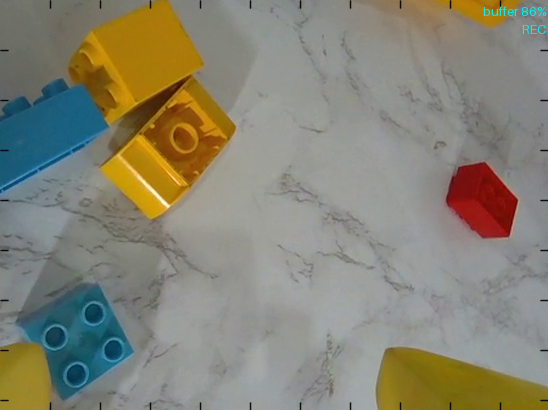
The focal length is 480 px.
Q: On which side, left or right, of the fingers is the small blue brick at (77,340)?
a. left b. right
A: a
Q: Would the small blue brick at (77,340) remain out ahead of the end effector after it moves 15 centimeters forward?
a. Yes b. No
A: b
